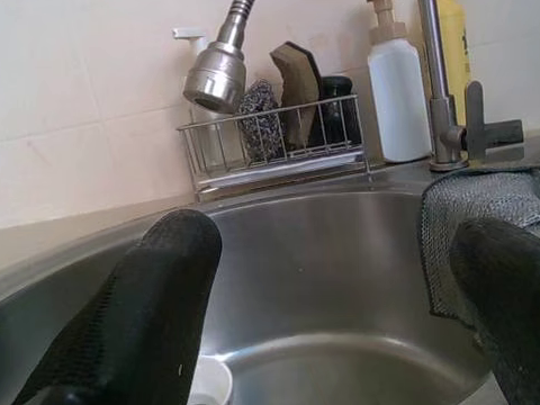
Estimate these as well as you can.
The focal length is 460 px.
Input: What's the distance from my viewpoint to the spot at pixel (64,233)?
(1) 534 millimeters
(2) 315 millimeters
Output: (1)
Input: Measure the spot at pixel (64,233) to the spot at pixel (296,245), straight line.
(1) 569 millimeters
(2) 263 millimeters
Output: (2)
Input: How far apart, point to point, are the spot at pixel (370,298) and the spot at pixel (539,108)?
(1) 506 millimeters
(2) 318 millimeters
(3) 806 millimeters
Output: (2)
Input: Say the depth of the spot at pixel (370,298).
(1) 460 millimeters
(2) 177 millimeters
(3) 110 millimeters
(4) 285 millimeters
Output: (1)
